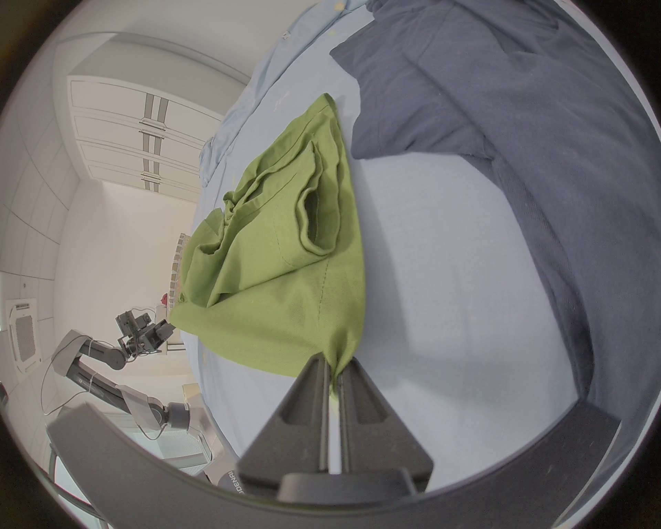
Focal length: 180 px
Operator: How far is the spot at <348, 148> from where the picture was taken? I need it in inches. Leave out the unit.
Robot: 4.7
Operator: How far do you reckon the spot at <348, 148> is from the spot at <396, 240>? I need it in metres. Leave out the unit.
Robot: 0.083
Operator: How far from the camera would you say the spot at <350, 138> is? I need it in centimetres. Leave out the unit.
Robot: 12.0
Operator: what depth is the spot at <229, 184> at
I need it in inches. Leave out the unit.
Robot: 15.0
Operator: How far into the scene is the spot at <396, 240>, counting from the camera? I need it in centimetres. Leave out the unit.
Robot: 8.7
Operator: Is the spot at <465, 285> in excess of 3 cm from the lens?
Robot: Yes.
